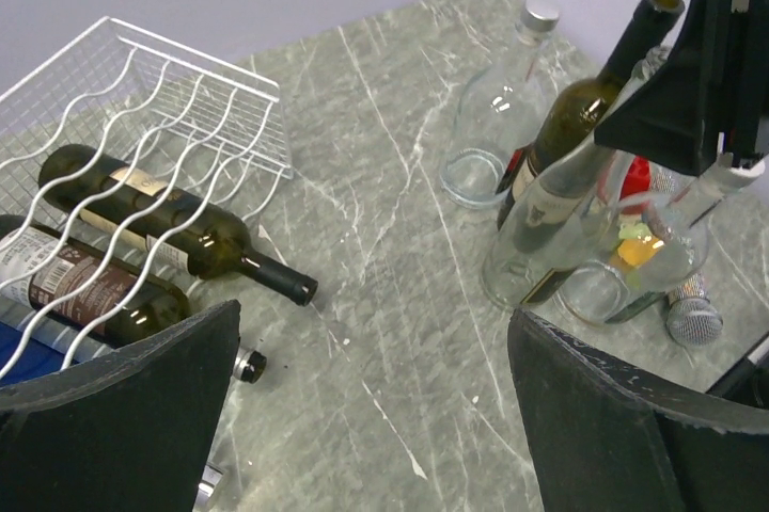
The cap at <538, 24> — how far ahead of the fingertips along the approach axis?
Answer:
Approx. 31.9 cm.
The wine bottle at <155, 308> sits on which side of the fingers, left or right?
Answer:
Left.
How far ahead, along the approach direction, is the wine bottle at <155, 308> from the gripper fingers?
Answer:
Approx. 13.9 cm.
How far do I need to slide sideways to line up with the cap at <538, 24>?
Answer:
12.7 cm right.
